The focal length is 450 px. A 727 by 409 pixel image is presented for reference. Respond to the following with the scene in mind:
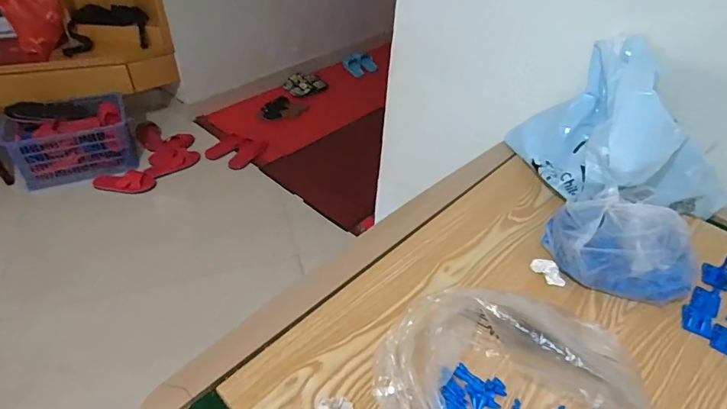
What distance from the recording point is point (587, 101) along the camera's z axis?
2.753 ft

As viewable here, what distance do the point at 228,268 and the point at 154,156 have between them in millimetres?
710

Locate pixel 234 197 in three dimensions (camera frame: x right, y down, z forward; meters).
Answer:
(-0.649, -0.037, 2.250)

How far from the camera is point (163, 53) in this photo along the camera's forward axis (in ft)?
8.10

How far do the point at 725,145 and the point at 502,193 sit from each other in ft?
2.38

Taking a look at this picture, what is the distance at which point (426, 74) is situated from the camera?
1.33m

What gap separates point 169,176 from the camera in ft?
7.19

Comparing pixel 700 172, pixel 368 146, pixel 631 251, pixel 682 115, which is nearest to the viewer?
pixel 631 251

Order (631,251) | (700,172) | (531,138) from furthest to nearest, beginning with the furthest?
(531,138) > (700,172) > (631,251)

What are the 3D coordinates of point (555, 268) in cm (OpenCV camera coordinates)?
(28.0, 9.4, 65.2)

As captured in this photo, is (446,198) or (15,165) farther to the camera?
(15,165)

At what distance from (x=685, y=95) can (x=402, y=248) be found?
0.95 metres

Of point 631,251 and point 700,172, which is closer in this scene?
point 631,251

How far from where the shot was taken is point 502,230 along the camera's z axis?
0.74m

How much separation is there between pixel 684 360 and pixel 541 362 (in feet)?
0.63

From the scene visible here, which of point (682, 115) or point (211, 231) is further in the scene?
point (211, 231)

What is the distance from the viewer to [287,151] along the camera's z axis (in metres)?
2.40

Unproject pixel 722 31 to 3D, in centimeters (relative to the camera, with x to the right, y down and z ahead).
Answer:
(85.1, -41.0, 105.9)

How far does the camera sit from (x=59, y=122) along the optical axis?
6.824 ft

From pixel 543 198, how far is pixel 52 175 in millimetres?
2185

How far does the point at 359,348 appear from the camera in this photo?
564mm

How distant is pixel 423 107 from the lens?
1379 millimetres

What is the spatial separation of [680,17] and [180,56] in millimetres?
2389
